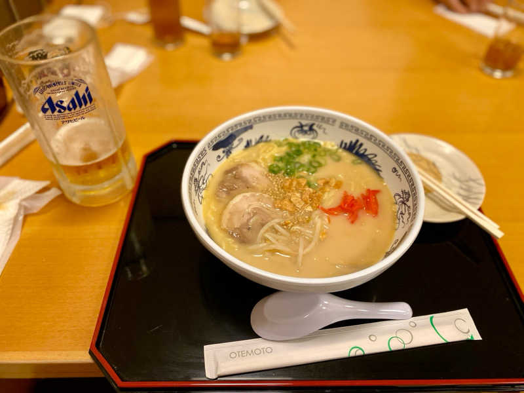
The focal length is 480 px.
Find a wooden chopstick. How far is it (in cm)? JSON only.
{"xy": [460, 204], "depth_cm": 46.9}
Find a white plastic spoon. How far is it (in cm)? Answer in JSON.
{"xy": [315, 314], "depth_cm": 39.3}
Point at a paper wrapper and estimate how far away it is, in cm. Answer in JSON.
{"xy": [339, 344], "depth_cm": 38.9}
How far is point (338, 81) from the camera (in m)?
0.680
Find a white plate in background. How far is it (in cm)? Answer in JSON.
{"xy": [449, 173], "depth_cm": 52.5}
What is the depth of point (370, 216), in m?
0.449
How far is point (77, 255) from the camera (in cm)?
45.9
